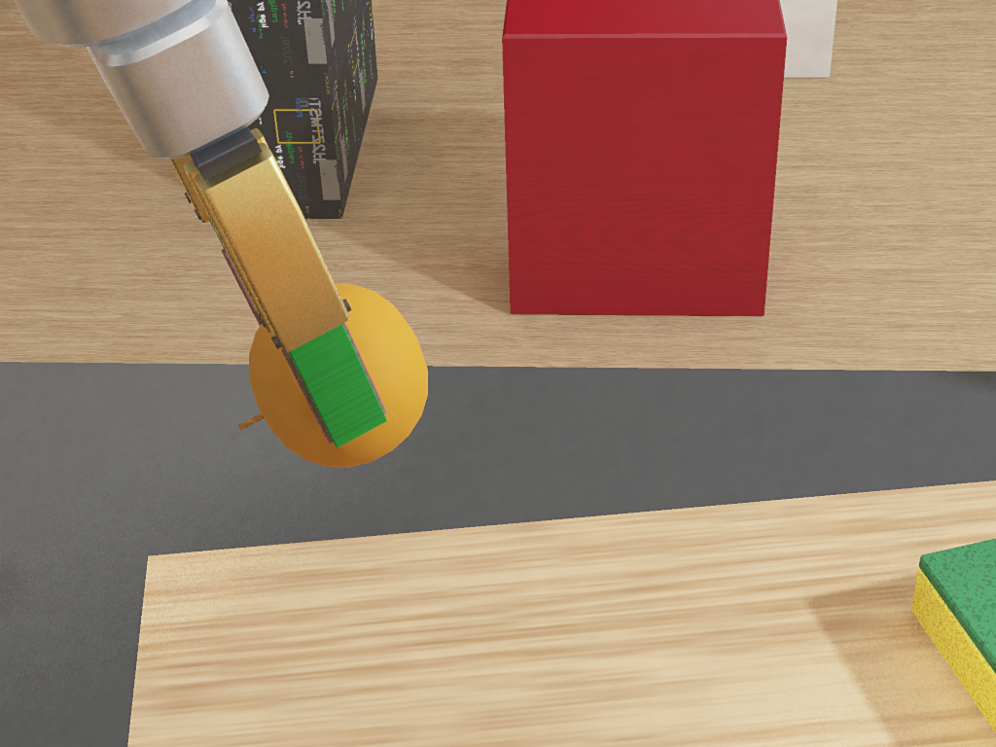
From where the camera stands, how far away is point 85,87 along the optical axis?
303.6cm

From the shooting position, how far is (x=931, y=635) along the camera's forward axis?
696 millimetres

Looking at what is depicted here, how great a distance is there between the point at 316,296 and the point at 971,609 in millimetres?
313

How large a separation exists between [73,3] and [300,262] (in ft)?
0.343

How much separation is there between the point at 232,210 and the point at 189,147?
0.078 ft

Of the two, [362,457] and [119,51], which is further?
[362,457]

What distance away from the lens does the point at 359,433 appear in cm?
58.7

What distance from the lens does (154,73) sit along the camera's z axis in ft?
1.605

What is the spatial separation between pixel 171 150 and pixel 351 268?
200.4 centimetres

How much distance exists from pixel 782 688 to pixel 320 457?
222 mm

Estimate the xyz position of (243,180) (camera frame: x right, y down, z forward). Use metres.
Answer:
(-0.079, -0.060, 0.506)

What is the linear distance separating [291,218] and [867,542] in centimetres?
35.8

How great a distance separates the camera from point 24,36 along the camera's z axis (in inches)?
126.93

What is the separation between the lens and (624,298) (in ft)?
7.738

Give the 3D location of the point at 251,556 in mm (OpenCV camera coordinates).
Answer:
(-114, 85, 755)

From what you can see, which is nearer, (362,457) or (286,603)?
(362,457)

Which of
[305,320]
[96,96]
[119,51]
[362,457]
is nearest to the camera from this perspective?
[119,51]

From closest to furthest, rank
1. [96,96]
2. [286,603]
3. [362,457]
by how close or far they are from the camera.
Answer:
[362,457], [286,603], [96,96]

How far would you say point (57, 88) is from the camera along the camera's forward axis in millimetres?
3036

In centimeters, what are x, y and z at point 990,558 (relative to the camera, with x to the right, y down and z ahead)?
(20.9, 7.9, 69.1)

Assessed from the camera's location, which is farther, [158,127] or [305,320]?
[305,320]

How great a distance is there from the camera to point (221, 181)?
504mm

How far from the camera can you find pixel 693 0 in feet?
7.202
